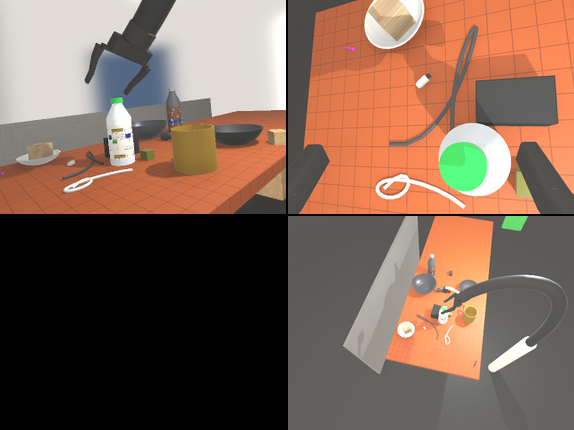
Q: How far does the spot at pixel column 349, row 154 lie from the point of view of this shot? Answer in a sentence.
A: The depth is 34.7 centimeters.
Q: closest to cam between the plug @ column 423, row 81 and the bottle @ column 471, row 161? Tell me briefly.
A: the bottle
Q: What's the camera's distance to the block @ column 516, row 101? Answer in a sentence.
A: The camera is 21.6 centimeters from the block @ column 516, row 101.
